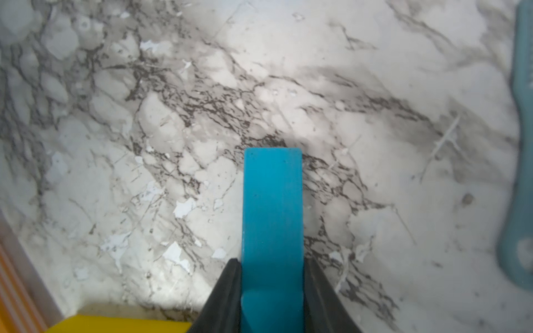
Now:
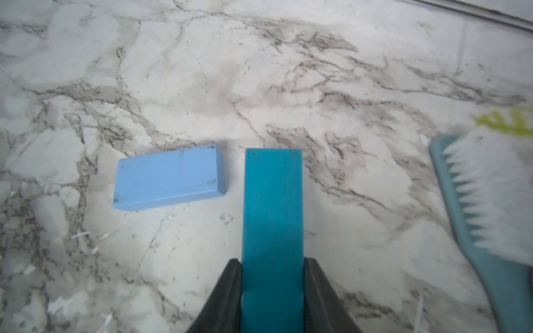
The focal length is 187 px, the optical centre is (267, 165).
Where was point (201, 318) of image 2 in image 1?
on the gripper
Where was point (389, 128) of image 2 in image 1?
out of view
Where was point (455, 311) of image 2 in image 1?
[485, 129]
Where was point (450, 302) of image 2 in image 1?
[484, 122]
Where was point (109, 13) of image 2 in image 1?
out of view
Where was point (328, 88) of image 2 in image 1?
out of view
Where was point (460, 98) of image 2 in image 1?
out of view
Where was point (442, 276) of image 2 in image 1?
[485, 103]
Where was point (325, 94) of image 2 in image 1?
out of view
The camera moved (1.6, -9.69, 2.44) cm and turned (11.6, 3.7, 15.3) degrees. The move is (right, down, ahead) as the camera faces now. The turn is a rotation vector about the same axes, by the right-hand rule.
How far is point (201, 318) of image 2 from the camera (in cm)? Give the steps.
Match in image 1: it moves with the camera, so can't triangulate
Depth ≈ 6.2 cm
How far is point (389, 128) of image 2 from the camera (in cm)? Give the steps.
Match in image 1: out of view, so can't triangulate
Depth ≈ 12.8 cm
